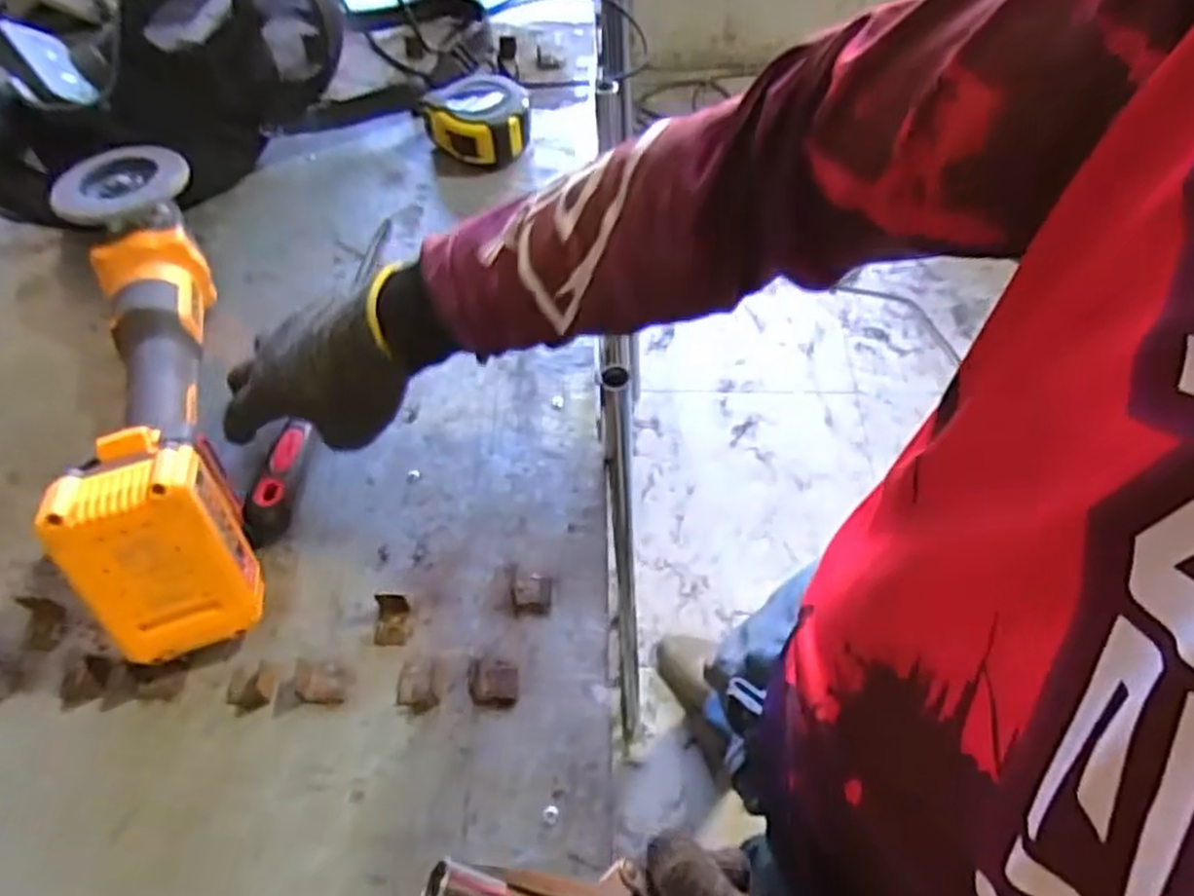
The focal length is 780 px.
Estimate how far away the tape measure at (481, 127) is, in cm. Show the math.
Endpoints: (419, 111), (530, 111)
True size ≈ 10.0 cm
Apparent size = 530 - 419 = 111 px
Depth = focal length × true size / apparent size = 780 × 10.0 / 111 = 70.3 cm
